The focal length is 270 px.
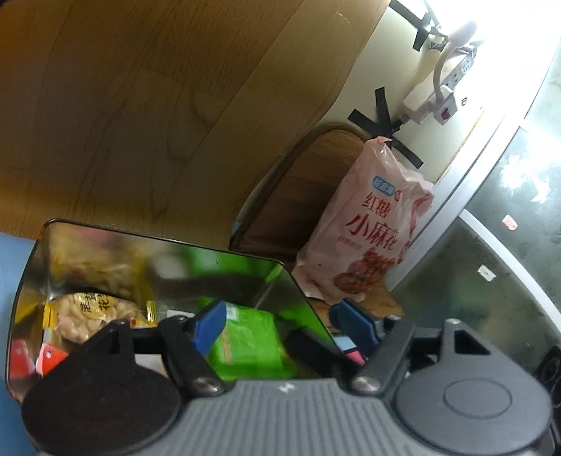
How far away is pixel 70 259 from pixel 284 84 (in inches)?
9.02

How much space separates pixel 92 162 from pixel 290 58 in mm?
207

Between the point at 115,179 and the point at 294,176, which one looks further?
the point at 294,176

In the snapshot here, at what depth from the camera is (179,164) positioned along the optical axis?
0.255 m

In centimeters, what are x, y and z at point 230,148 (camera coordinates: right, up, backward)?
(-5.0, 8.1, -26.4)

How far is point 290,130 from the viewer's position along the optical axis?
0.264 meters

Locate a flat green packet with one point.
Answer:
(248, 342)

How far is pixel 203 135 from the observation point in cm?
24.1

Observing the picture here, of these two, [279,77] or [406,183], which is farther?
[406,183]

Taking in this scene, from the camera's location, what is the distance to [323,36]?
201 mm

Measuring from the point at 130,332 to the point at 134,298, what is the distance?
5.52 inches

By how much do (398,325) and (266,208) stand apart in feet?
0.904

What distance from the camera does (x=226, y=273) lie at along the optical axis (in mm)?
228

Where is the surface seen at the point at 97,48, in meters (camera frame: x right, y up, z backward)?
(-0.145, 0.145, -0.140)

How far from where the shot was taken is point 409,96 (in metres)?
0.322

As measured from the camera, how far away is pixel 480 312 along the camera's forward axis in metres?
0.419

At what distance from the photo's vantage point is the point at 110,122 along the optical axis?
0.628ft
